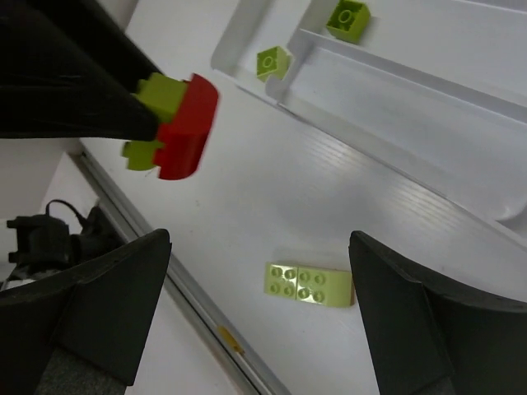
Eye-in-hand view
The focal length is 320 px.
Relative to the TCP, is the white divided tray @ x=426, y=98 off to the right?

yes

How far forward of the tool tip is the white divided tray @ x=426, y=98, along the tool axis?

around 174mm

